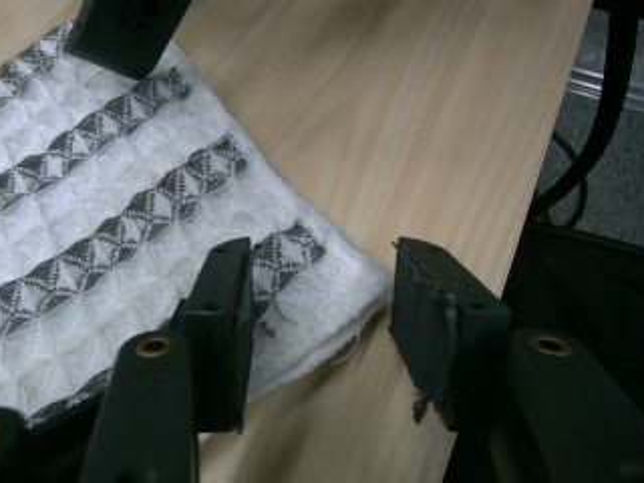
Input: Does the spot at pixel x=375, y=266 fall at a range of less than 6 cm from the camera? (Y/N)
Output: N
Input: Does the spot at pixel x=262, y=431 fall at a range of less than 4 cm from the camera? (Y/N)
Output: N
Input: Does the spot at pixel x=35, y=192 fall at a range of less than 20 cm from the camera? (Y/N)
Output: Y
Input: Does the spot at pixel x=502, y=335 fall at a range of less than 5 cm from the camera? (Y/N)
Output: N
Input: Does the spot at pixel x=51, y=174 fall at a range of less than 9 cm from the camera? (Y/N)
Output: N
